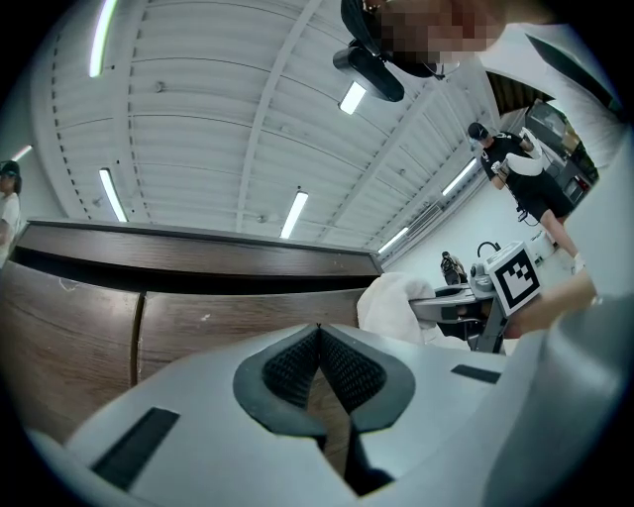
depth from camera for the cabinet top ledge @ (198, 248)
In metres, please.
0.16 m.

